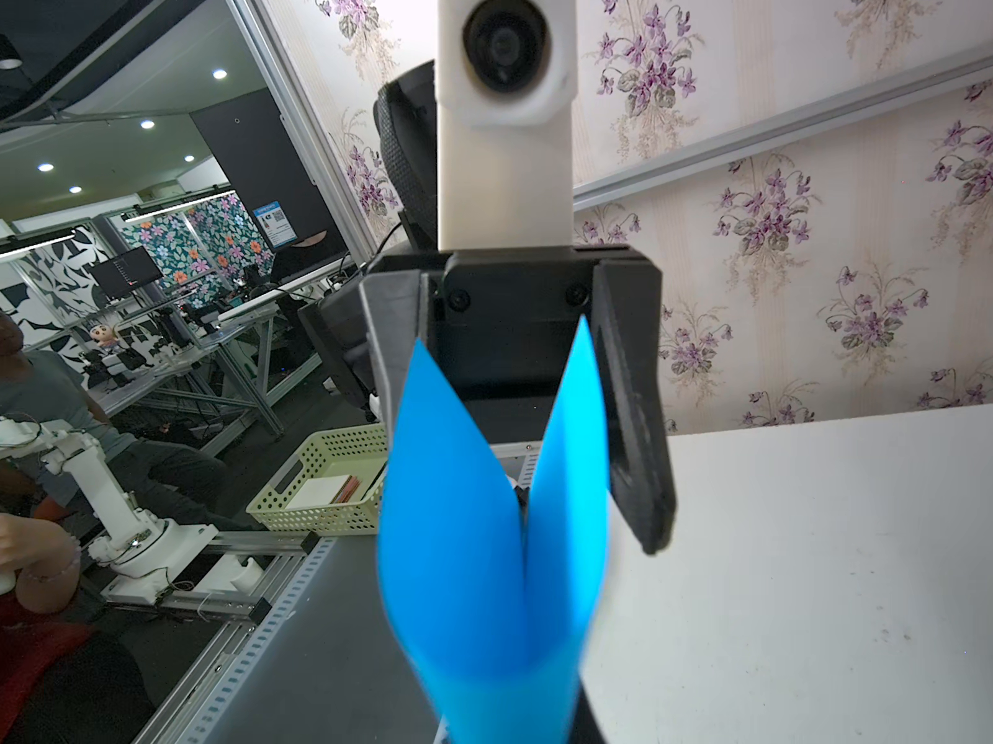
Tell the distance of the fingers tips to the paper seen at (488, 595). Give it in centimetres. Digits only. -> 2.9
